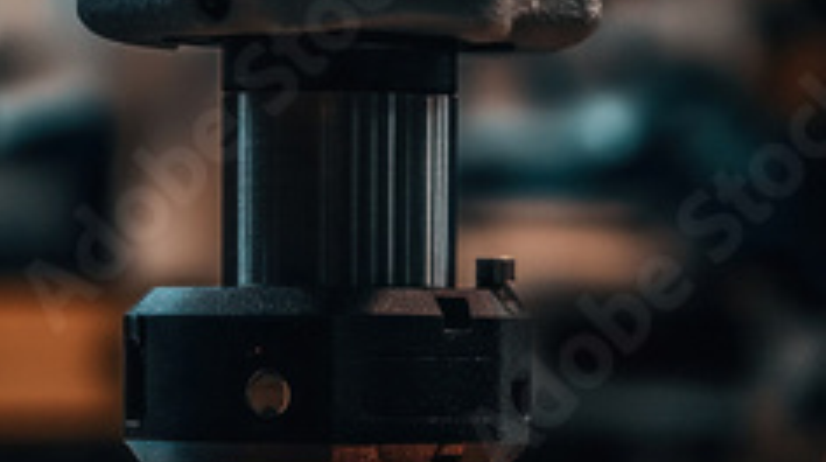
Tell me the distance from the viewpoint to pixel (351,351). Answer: 118.8 cm
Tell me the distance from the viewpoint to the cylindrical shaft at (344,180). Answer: 120.4 cm
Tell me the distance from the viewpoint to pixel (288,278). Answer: 120.9 cm
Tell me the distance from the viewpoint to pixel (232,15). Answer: 119.9 cm
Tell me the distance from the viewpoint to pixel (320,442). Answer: 118.7 cm
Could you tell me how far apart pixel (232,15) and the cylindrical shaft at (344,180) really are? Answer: 5.0 cm
